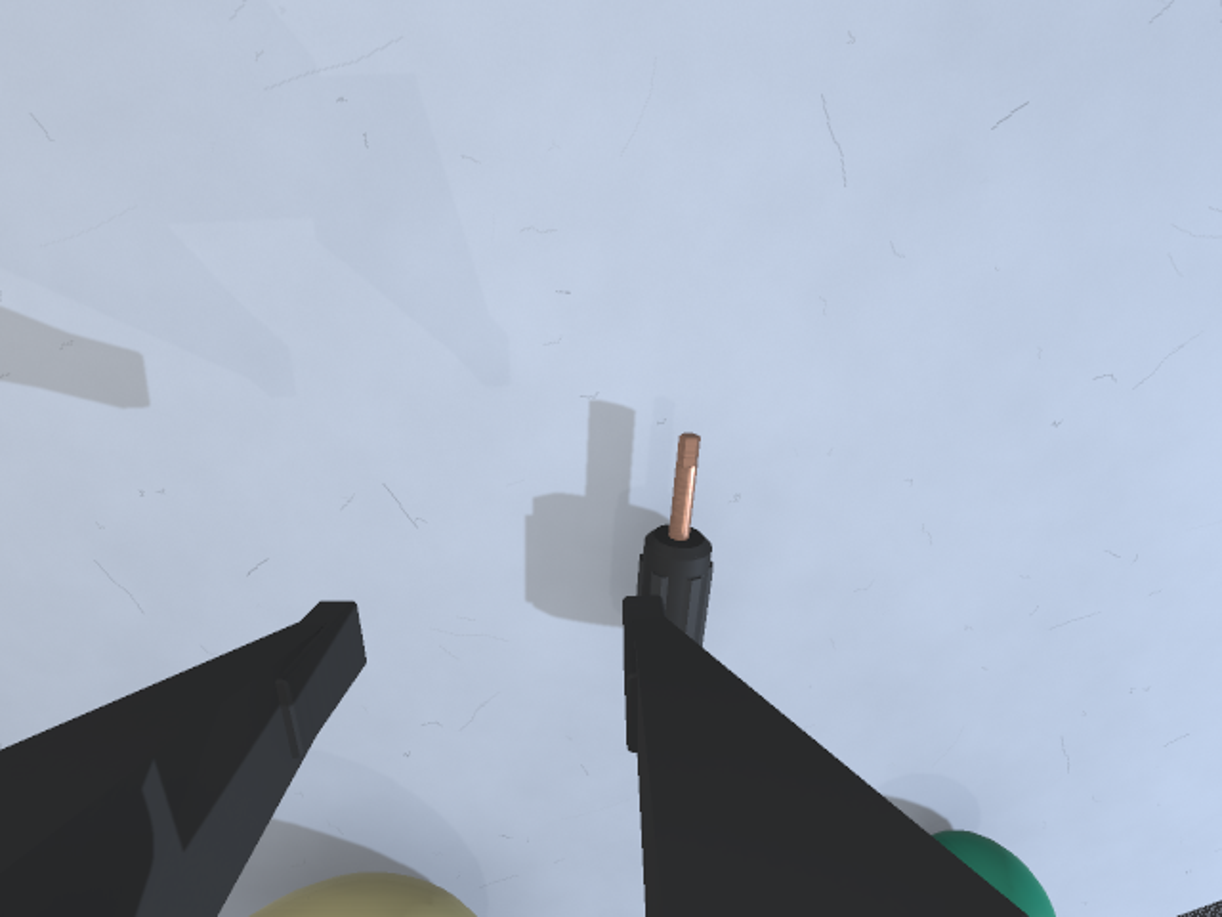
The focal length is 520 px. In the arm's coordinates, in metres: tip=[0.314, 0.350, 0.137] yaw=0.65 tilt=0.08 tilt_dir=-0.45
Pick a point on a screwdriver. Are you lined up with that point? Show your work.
Screwdriver: at (680, 553)
Spot straight below the gripper: (527, 499)
Offset right in the picture ≈ 0.053 m
Offset up in the picture ≈ -0.011 m
Picture right, in the arm's axes = (cos(yaw), sin(yaw)) = (cos(0.65), sin(0.65)) = (0.796, 0.605)
Picture up, in the arm's axes = (-sin(yaw), cos(yaw)) = (-0.605, 0.796)
Move = offset right × picture right + offset up × picture up = 0.053 × (0.796, 0.605) + (-0.011) × (-0.605, 0.796) = (0.049, 0.023) m
New position = tip + move = (0.314, 0.350) + (0.049, 0.023) = (0.363, 0.373) m
Length of the move = √(0.049² + 0.023²) = 0.054 m
Lined up (within 0.02 m)? 0.054 ≥ 0.02, so no
